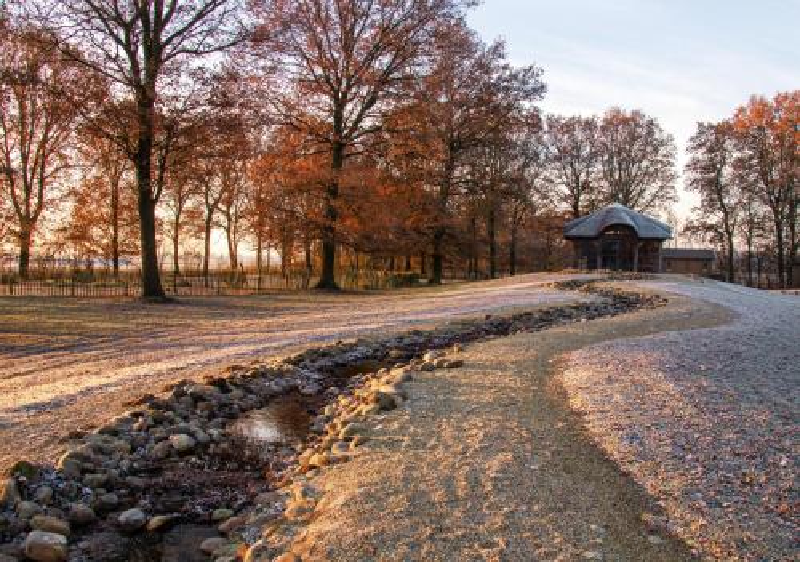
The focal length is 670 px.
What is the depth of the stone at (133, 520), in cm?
501.6
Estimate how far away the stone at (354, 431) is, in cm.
651.4
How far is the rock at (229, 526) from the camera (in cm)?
490.6
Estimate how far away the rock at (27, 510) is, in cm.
489.1
